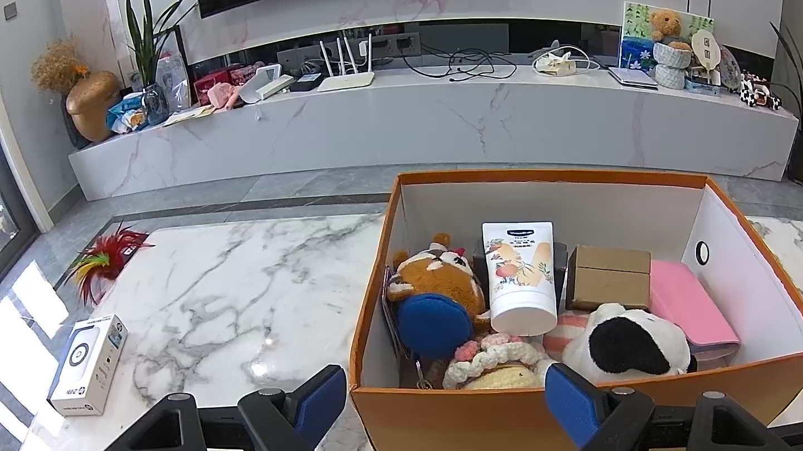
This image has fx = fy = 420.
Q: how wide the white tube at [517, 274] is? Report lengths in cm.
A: about 4.4 cm
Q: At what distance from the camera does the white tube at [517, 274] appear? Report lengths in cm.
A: about 27.3 cm
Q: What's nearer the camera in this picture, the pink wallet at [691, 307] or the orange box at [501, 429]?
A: the orange box
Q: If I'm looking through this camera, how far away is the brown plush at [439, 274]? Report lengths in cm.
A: about 26.9 cm
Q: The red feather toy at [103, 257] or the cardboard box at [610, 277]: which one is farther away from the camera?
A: the red feather toy
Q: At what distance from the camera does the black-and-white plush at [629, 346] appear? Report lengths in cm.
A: about 22.9 cm
